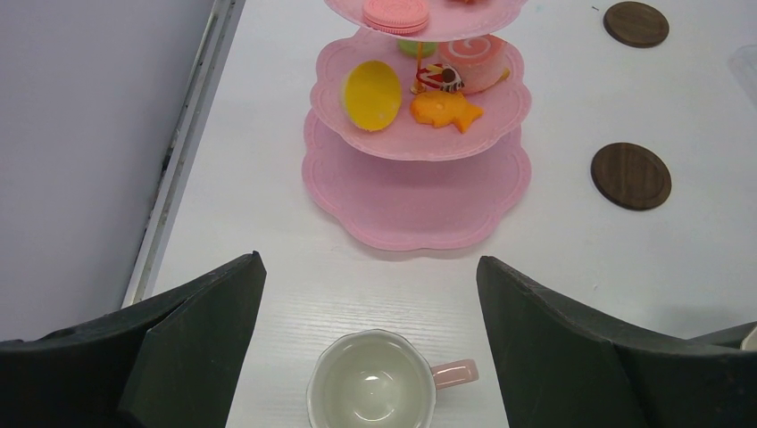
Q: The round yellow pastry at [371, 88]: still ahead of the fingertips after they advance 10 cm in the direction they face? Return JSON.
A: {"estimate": true}
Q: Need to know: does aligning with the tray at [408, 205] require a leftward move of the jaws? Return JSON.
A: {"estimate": false}
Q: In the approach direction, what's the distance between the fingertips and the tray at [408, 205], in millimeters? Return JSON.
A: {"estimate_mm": 198}
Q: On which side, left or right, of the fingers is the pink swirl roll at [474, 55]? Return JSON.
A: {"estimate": "right"}
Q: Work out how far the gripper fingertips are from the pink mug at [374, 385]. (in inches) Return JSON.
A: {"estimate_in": 6.9}
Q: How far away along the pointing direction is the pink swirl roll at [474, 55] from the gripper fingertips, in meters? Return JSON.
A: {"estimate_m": 0.235}
